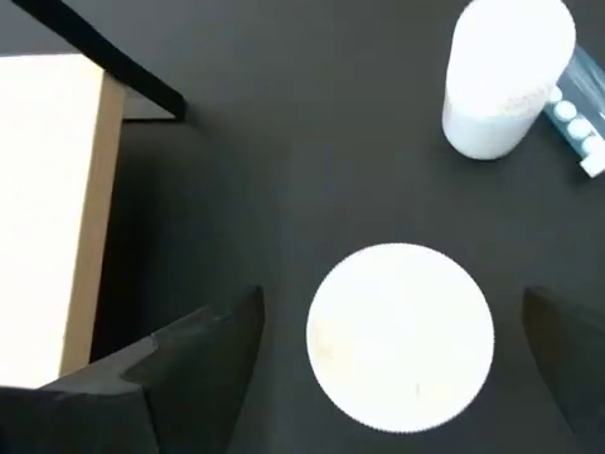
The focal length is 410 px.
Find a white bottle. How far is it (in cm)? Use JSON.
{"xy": [514, 33], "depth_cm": 11.2}
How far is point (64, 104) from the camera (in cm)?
15.1
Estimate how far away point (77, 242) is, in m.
0.14
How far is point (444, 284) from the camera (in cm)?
10.2
